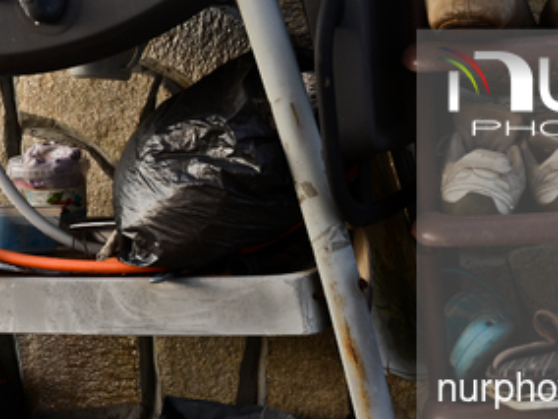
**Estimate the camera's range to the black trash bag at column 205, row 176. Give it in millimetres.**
Somewhere near 1227 millimetres.

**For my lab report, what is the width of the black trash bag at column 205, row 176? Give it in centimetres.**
I'd say 21.8 centimetres.

